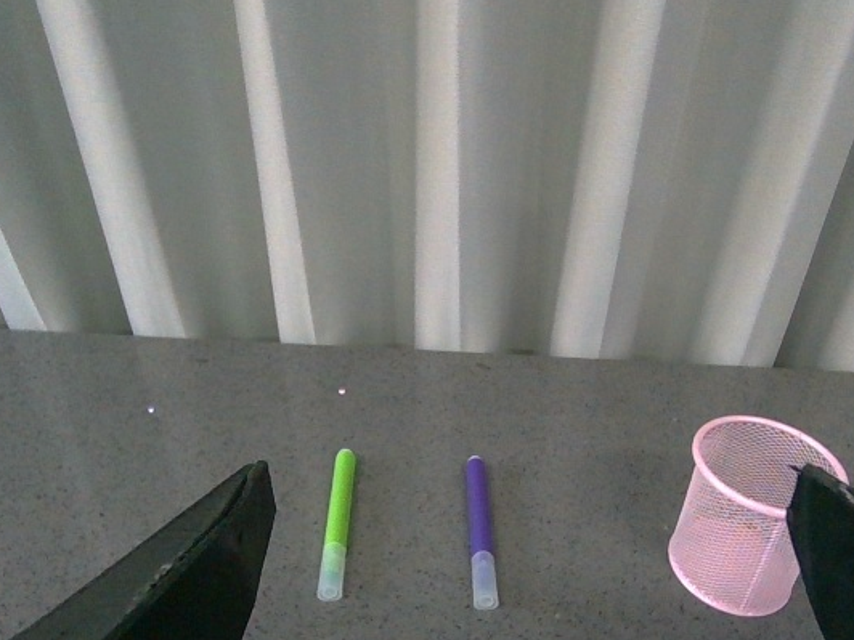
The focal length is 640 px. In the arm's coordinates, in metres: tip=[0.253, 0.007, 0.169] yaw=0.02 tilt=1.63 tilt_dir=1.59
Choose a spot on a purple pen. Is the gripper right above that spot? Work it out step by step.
Purple pen: pixel (479, 530)
Where the gripper would land: below the image
Offset right in the image ≈ 0.006 m
Offset up in the image ≈ 0.267 m
Image right, in the arm's axes = (cos(yaw), sin(yaw)) = (cos(0.02), sin(0.02)) = (1.000, 0.020)
Image up, in the arm's axes = (-sin(yaw), cos(yaw)) = (-0.020, 1.000)
Move = offset right × image right + offset up × image up = 0.006 × (1.000, 0.020) + 0.267 × (-0.020, 1.000) = (0.001, 0.267) m
Target = tip + move = (0.253, 0.007) + (0.001, 0.267) = (0.254, 0.274) m
Distance to move = √(0.001² + 0.267²) = 0.267 m
Lined up (within 0.02 m)? 0.267 ≥ 0.02, so no
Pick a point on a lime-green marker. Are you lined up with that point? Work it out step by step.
Lime-green marker: pixel (336, 523)
Where the gripper would land: below the image
Offset right in the image ≈ -0.094 m
Offset up in the image ≈ 0.266 m
Image right, in the arm's axes = (cos(yaw), sin(yaw)) = (cos(0.02), sin(0.02)) = (1.000, 0.020)
Image up, in the arm's axes = (-sin(yaw), cos(yaw)) = (-0.020, 1.000)
Move = offset right × image right + offset up × image up = -0.094 × (1.000, 0.020) + 0.266 × (-0.020, 1.000) = (-0.099, 0.264) m
Target = tip + move = (0.253, 0.007) + (-0.099, 0.264) = (0.154, 0.271) m
Distance to move = √((-0.099)² + 0.264²) = 0.282 m
Lined up (within 0.02 m)? 0.282 ≥ 0.02, so no
